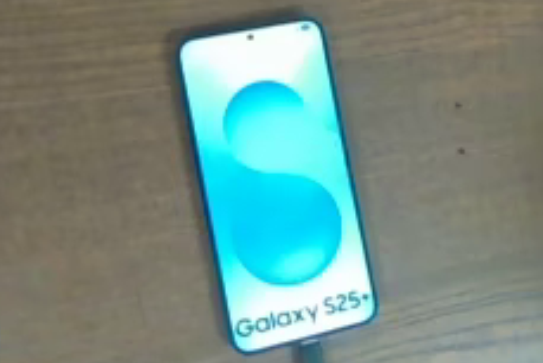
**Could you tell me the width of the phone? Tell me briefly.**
Roughly 7.3 centimeters.

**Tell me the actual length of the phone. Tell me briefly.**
Probably 15.7 centimeters.

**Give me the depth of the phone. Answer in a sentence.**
It's about 38.5 centimeters away.

